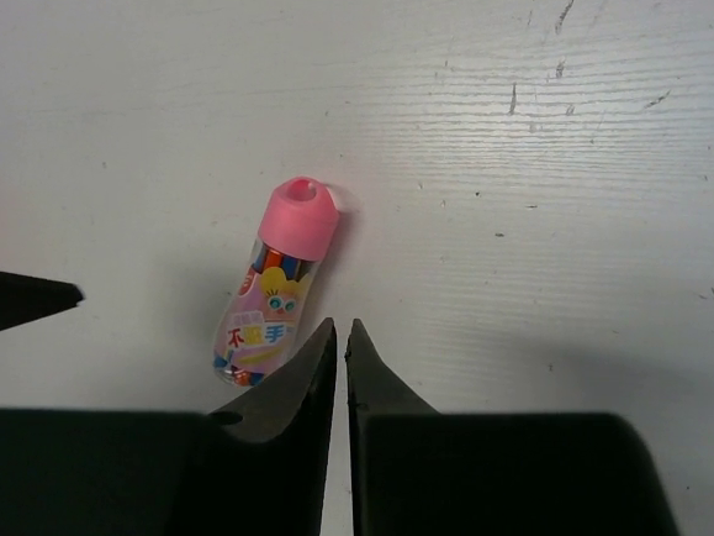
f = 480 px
measured depth of the spot at pixel column 694, row 147:
0.209 m
farther one between the spot at pixel column 569, row 203 and the spot at pixel column 25, row 31:
the spot at pixel column 25, row 31
the spot at pixel column 530, row 408 camera depth:
0.263 m
